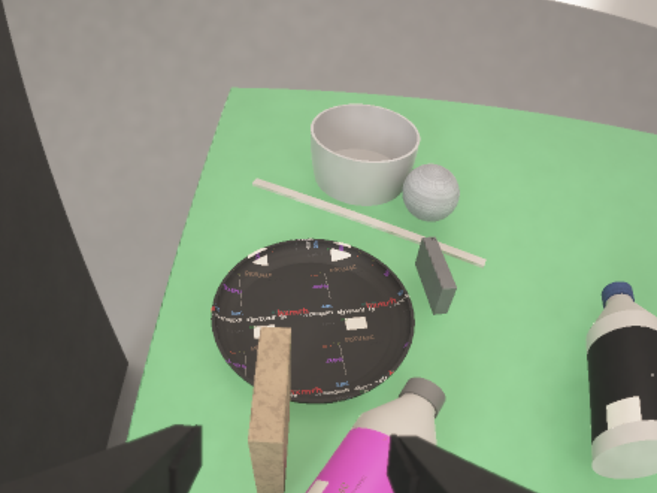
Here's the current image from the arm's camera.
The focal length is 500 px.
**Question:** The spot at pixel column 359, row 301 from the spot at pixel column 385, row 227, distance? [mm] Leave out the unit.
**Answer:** 95

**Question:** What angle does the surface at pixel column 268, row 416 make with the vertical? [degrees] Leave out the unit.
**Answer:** 90

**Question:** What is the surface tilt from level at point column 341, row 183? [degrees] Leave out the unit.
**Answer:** 83

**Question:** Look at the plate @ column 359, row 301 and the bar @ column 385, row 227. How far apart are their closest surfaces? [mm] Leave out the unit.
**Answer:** 48

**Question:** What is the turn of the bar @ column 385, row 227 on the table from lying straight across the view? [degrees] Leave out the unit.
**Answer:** 25

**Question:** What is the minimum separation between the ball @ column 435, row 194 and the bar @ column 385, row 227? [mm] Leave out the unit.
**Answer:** 15

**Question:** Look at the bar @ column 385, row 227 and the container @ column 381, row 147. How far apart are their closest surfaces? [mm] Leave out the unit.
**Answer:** 10

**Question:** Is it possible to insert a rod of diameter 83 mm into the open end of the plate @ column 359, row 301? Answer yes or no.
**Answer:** yes

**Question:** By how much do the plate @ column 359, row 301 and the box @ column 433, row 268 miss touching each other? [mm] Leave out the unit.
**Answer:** 21

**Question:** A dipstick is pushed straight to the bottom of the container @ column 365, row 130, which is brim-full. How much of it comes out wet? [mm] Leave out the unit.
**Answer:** 55

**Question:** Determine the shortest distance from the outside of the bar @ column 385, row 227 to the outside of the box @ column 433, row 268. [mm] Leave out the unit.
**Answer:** 20

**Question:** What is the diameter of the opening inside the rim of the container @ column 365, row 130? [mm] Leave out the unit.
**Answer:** 106

